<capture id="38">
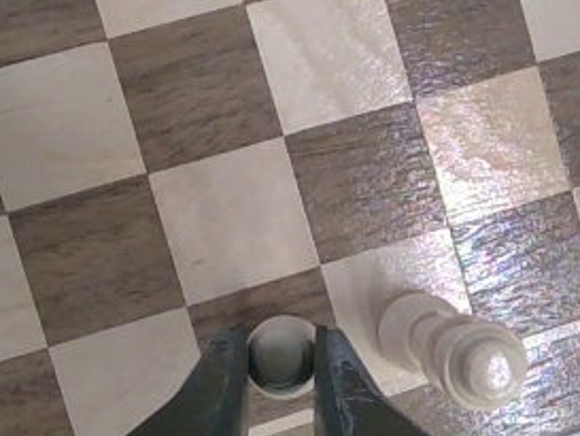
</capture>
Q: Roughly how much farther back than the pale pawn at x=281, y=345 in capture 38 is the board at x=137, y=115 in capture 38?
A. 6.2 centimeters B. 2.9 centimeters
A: B.
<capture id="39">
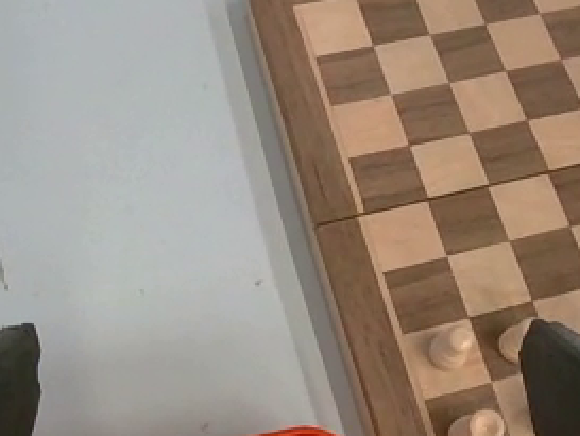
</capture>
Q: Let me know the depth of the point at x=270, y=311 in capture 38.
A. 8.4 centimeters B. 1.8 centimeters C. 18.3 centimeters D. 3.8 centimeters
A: C.
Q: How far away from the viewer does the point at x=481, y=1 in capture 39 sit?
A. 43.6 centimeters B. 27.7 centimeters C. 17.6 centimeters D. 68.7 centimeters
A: A.
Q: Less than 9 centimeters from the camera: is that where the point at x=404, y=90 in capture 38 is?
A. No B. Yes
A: A.
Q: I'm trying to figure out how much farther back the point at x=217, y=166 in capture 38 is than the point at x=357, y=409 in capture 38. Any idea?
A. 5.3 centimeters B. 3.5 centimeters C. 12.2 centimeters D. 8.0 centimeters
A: D.
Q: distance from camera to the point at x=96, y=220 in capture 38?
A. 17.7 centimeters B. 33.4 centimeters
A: A.
